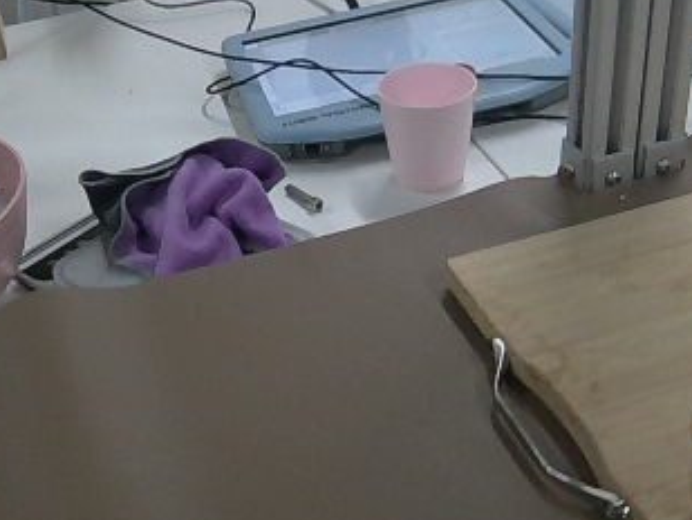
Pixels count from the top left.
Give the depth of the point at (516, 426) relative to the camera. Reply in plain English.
About 46.4 cm.
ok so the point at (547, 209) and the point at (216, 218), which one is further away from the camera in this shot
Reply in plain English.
My answer is the point at (216, 218).
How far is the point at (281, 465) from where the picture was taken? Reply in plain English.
Depth: 46.9 cm.
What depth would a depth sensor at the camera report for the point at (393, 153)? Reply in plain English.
About 81.2 cm from the camera.
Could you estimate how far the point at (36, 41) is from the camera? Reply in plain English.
That's 111.5 cm.
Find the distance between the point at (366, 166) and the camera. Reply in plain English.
The depth is 85.3 cm.
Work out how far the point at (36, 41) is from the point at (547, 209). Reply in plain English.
71.6 cm or so.
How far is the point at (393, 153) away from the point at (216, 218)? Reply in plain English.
Estimated: 18.3 cm.
